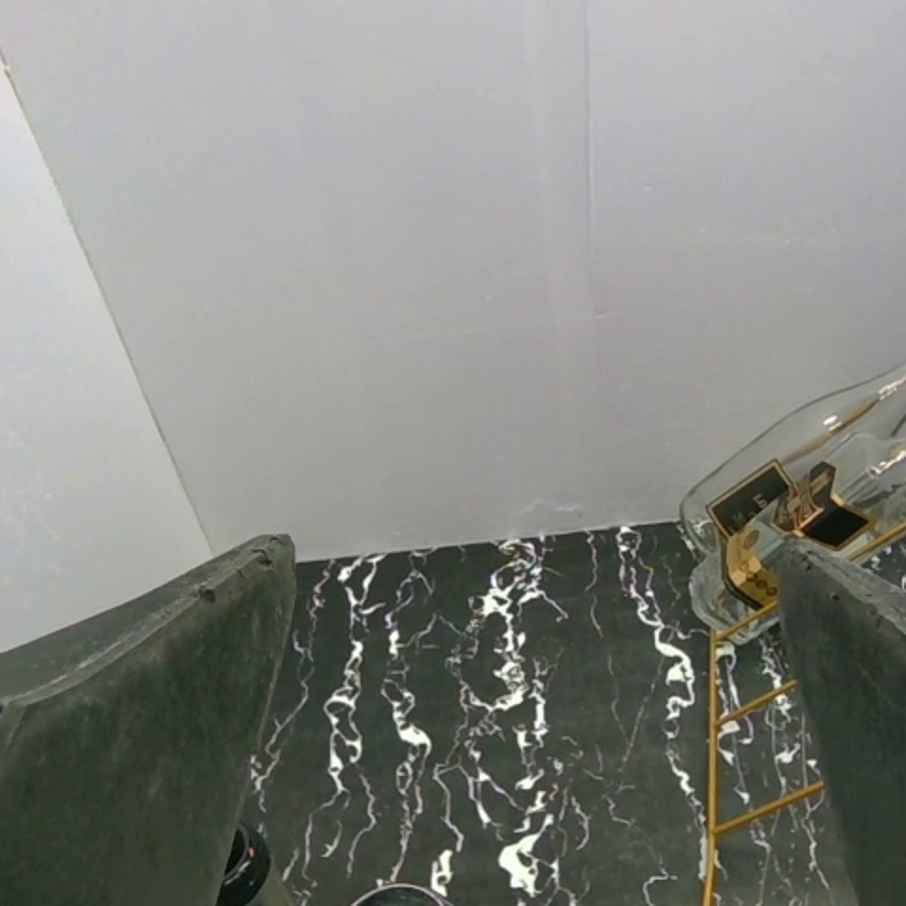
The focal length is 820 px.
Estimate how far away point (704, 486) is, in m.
0.741
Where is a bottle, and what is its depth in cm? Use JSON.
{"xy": [863, 491], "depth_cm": 58.0}
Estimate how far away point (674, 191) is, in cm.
66.7
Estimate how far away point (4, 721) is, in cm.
7.1
